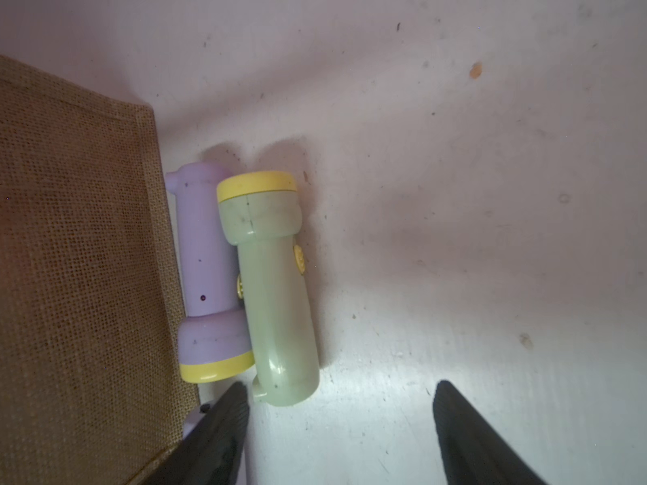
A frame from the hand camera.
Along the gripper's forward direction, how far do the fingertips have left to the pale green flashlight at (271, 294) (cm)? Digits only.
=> 5.9
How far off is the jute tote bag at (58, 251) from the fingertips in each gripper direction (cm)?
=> left: 16.1; up: 1.6; forward: 7.0
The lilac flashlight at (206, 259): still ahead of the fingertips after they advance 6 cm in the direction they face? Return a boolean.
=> True
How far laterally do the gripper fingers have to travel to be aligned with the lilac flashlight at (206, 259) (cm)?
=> left: 8.1
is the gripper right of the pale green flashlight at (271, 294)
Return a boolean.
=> True
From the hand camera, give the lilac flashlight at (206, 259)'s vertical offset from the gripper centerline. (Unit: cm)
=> up: 0.9
